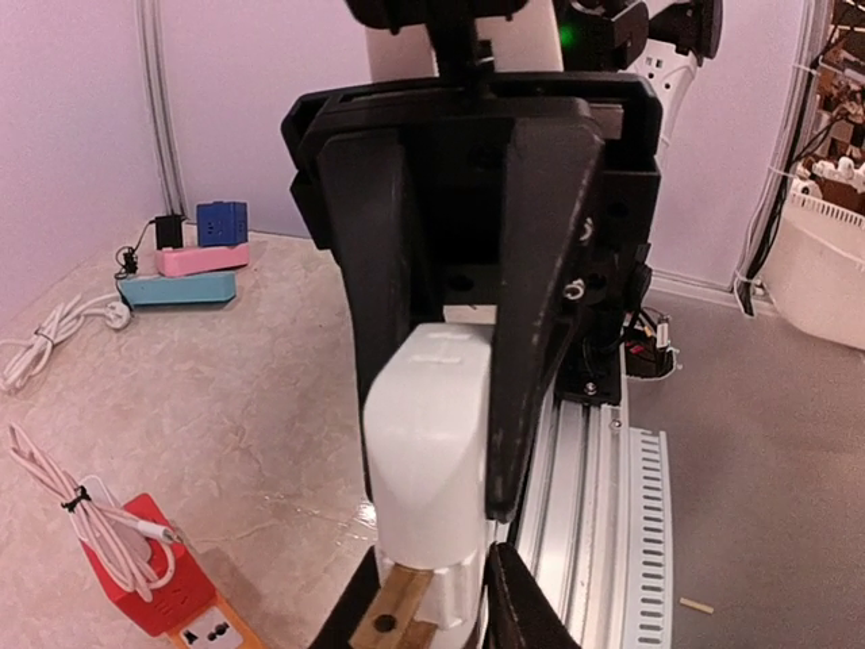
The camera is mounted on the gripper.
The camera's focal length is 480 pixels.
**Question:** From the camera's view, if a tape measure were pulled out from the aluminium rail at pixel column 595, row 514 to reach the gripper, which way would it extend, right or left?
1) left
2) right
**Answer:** 1) left

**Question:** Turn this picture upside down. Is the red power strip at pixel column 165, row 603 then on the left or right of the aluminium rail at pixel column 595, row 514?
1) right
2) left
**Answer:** 1) right

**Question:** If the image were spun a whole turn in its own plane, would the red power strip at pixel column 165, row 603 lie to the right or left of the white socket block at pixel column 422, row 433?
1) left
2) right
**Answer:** 1) left

